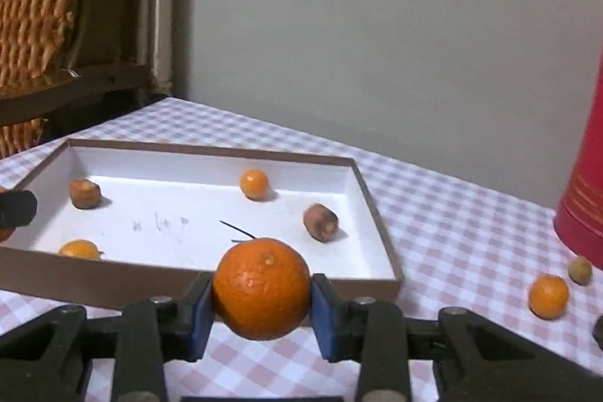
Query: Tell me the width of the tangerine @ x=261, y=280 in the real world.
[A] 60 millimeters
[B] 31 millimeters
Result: B
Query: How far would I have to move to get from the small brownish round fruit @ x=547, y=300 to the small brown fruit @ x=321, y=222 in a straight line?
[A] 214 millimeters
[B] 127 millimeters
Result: A
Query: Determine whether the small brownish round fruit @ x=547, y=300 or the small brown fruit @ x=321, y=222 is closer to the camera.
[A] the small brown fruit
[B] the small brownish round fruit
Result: B
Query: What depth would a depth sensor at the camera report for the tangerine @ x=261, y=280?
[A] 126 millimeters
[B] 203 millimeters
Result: A
